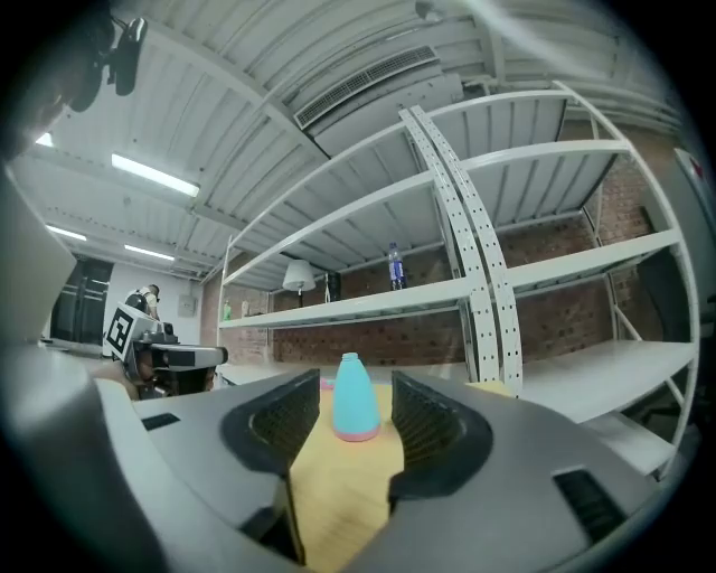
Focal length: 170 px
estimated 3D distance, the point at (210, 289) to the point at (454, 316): 543.0 centimeters.
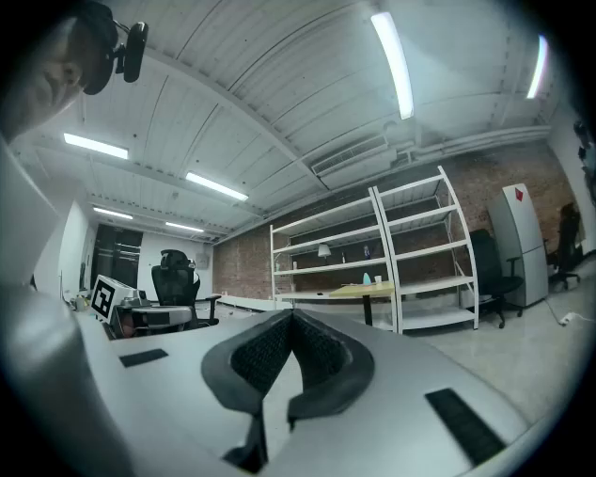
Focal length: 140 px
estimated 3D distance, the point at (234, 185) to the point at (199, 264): 441.8 centimeters.
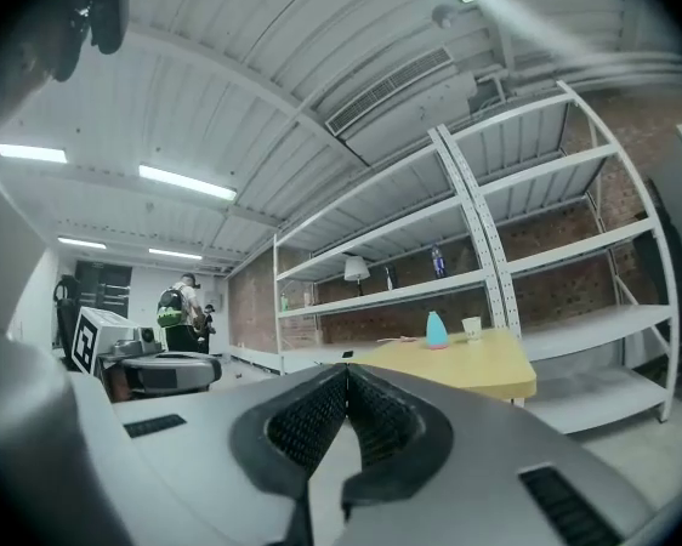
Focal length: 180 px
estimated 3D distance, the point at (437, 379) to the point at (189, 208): 381.3 centimeters.
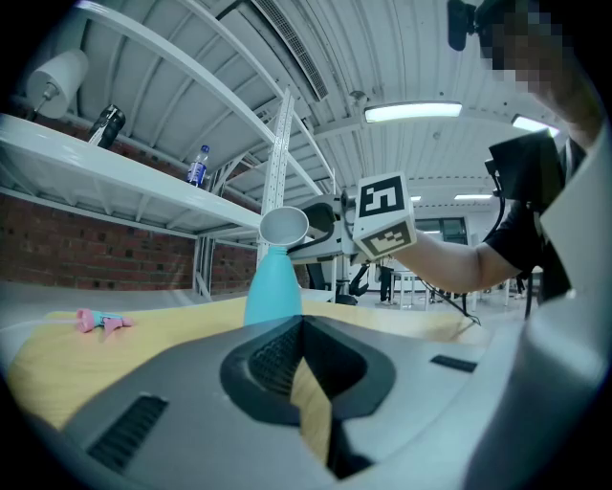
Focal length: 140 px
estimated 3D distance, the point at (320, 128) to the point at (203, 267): 224.7 centimeters.
